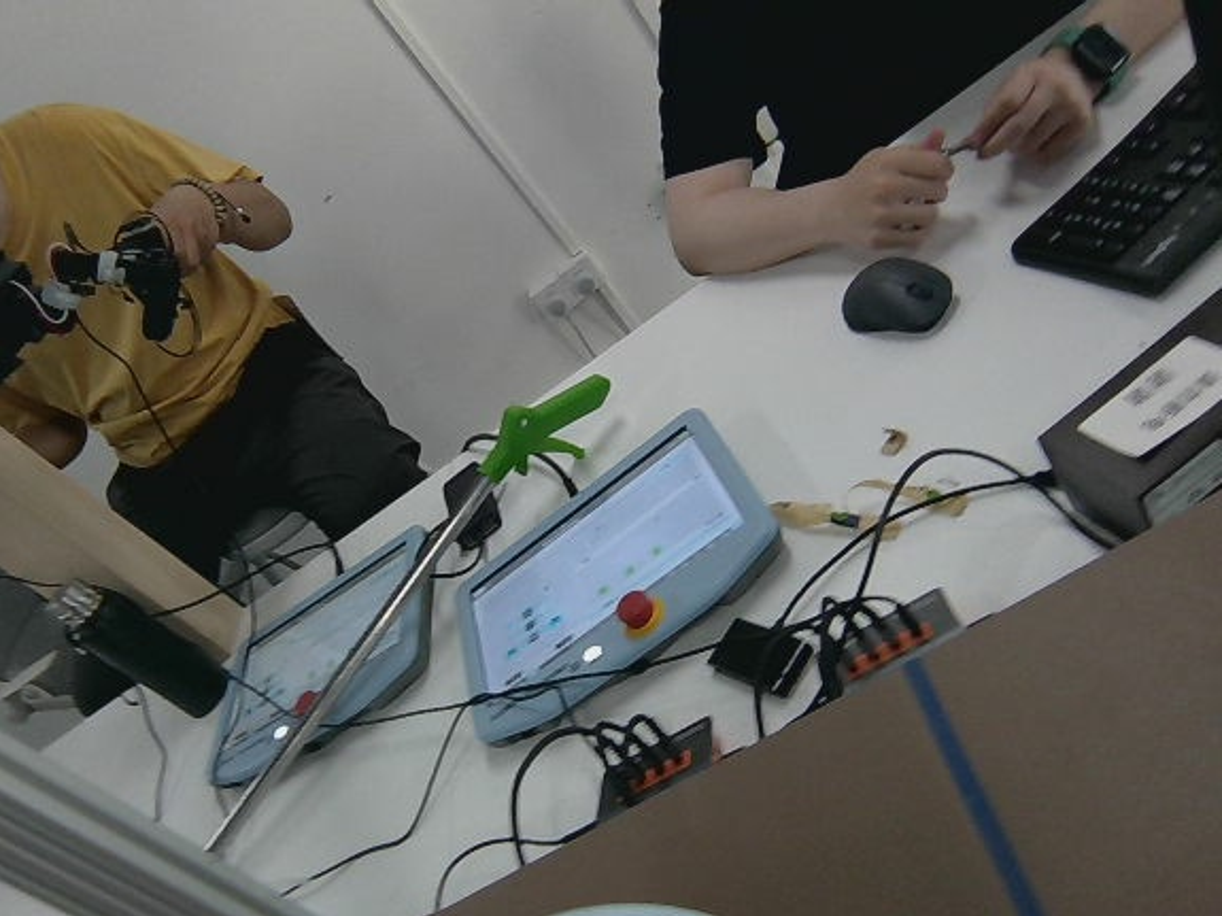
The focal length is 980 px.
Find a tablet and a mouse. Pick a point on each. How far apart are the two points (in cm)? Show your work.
Tablet: pixel (672, 532), depth ~ 81.5 cm
Mouse: pixel (897, 296), depth ~ 83.1 cm
Gap in the image plane ~ 27.7 cm
Depth gap = 83.1 - 81.5 = 1.6 cm
Distance = sqrt(gap in the image plane**2 + depth gap**2) = sqrt(27.7**2 + 1.6**2) = 27.7 cm
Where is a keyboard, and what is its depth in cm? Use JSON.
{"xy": [1140, 217], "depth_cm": 72.4}
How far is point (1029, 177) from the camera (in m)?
0.86
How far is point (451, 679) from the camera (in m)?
0.93
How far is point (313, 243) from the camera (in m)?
2.28
